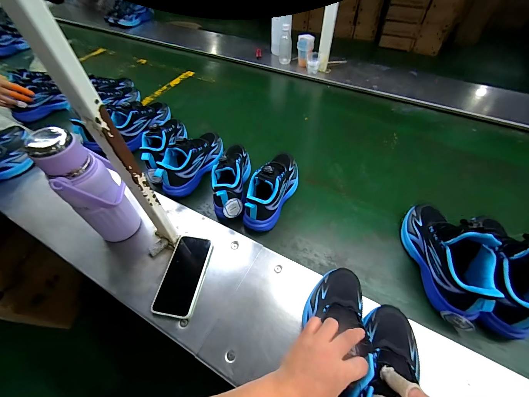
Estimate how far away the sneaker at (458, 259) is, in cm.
47.4
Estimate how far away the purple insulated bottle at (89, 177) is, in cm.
47.1
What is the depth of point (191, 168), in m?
0.633
